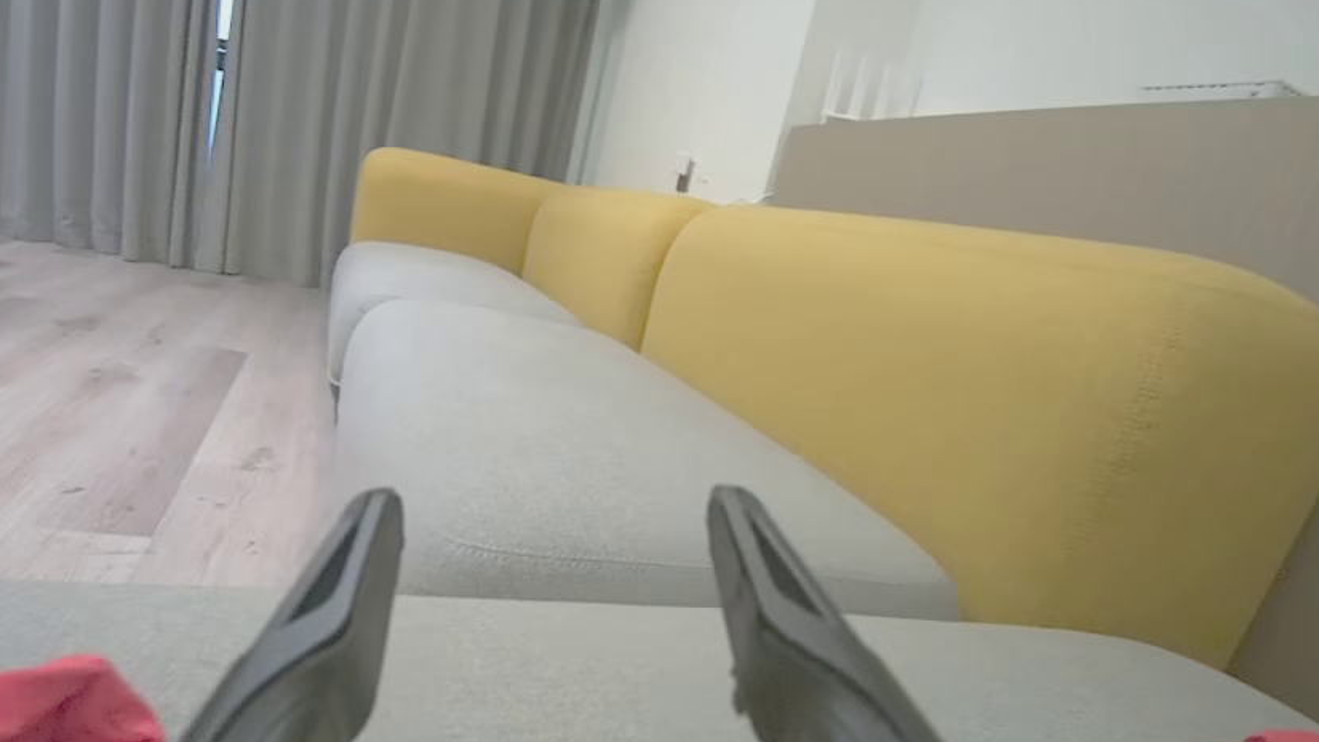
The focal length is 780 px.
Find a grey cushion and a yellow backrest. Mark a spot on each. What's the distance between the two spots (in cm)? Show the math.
Grey cushion: at (552, 450), depth ≈ 75.7 cm
Yellow backrest: at (1070, 397), depth ≈ 72.5 cm
Offset in the image plane ≈ 48.8 cm
Depth offset = 75.7 - 72.5 = 3.2 cm
Total distance = sqrt(offset in the image plane^2 + depth offset^2) = sqrt(48.8^2 + 3.2^2) = 48.9 cm
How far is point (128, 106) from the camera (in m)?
3.032
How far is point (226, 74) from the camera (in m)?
3.105
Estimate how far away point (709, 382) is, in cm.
139.5
